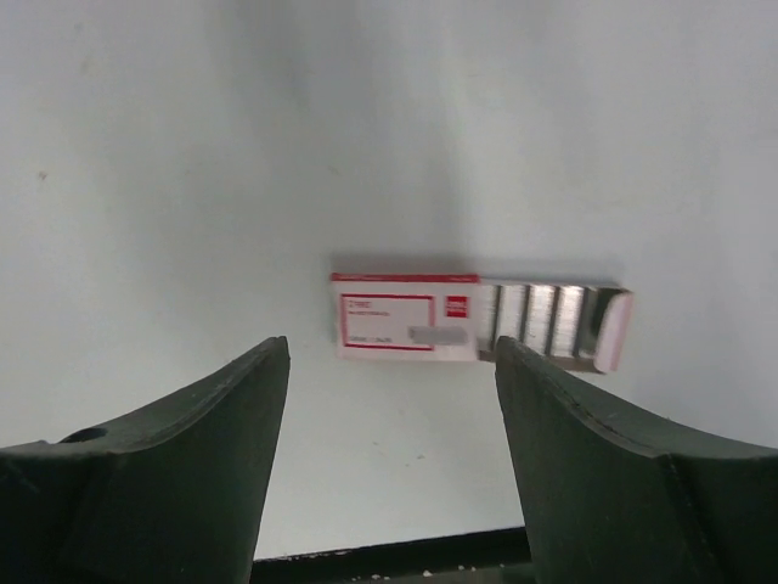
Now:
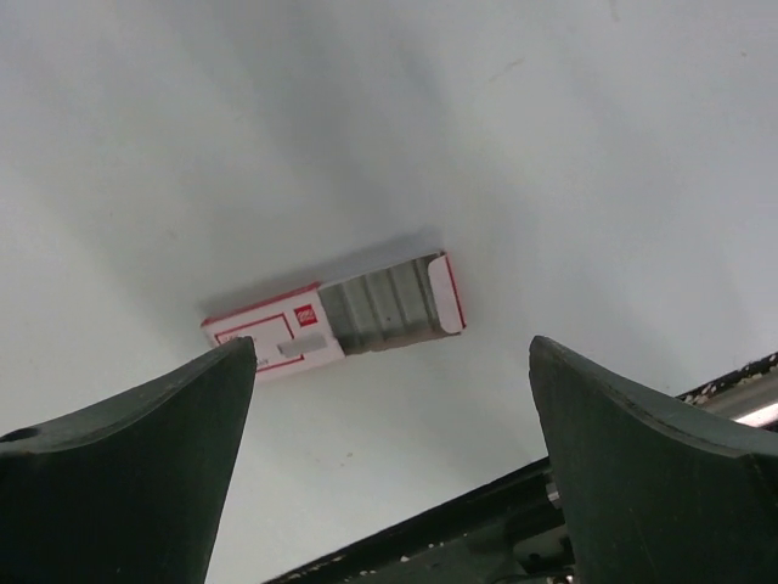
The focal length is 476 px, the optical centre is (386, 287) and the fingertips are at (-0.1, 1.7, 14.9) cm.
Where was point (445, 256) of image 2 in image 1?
[630, 295]
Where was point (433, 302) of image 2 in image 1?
[596, 335]
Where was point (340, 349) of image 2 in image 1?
[476, 352]
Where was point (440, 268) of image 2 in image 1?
[621, 305]
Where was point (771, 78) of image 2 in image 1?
out of view
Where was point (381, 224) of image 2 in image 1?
[568, 239]
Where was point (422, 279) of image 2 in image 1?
[588, 308]
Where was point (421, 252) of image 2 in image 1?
[597, 281]
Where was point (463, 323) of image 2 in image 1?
[614, 365]
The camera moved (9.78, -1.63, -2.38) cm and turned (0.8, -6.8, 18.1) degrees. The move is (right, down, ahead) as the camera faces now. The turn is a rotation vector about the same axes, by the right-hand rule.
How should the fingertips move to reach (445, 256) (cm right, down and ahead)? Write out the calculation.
In image 1: (630, 295)
Lens distortion: small
With the camera's turn undone = (630, 295) rotated by (-0.8, 6.8, -18.1) degrees = (696, 211)
Parallax in x = 696 - 445 = 251 px
Pixels from centre = 696 - 386 = 310 px
Depth = (focal length · move right - pixels from centre · move ahead) / parallax = (476 · 9.78 - 310 · (-2.38)) / 251 = (4655.28 - (-737.8)) / 251 = 5393.08 / 251 = 21.5 cm
Right of the camera = (x - centre x) · depth / focal length = (445 - 386) · 21.5 / 476 = 2.7 cm
Down from the camera = (y - centre y) · depth / focal length = (256 - 287) · 21.5 / 476 = -1.4 cm
Offset = (right, down, depth) - fingertips = (2.7, -1.4, 21.5) - (-0.1, 1.7, 14.9) = (2.8, -3.1, 6.6) cm
Between the fingers? no
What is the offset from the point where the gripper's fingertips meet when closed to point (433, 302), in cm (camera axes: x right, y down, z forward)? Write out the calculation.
In image 1: (596, 335)
Lens distortion: small
With the camera's turn undone = (596, 335) rotated by (-0.8, 6.8, -18.1) degrees = (673, 264)
Parallax in x = 673 - 433 = 240 px
Pixels from centre = 673 - 386 = 287 px
Depth = (focal length · move right - pixels from centre · move ahead) / parallax = (476 · 9.78 - 287 · (-2.38)) / 240 = (4655.28 - (-683.06)) / 240 = 5338.34 / 240 = 22.2 cm
Right of the camera = (x - centre x) · depth / focal length = (433 - 386) · 22.2 / 476 = 2.2 cm
Down from the camera = (y - centre y) · depth / focal length = (302 - 287) · 22.2 / 476 = 0.7 cm
Offset = (right, down, depth) - fingertips = (2.2, 0.7, 22.2) - (-0.1, 1.7, 14.9) = (2.3, -1.0, 7.3) cm
Between the fingers? no
